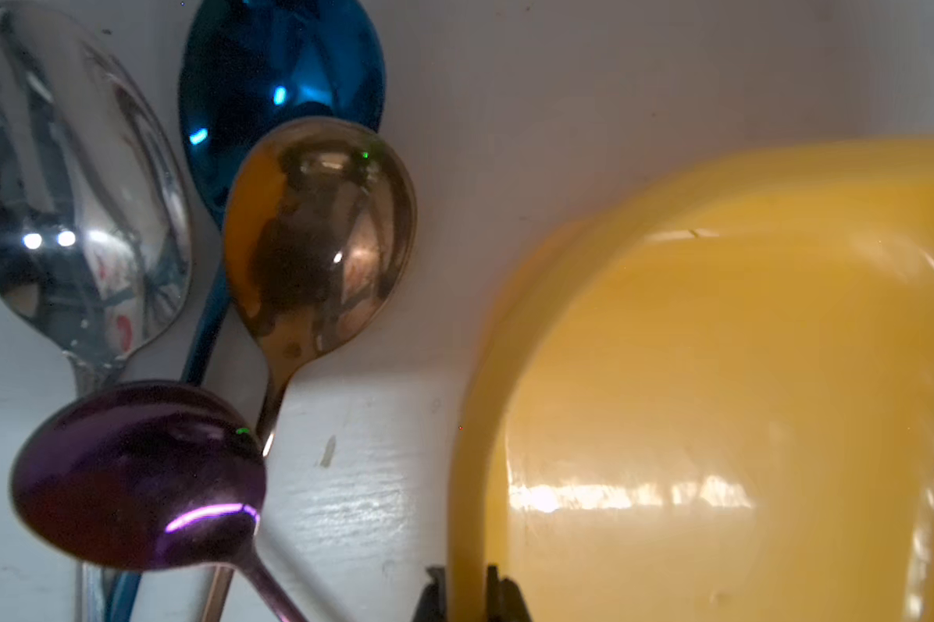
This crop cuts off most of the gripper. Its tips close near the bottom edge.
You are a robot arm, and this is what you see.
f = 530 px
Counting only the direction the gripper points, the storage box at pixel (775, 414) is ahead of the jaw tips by 0.056 m.
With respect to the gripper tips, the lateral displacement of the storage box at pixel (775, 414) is 0.087 m to the right.
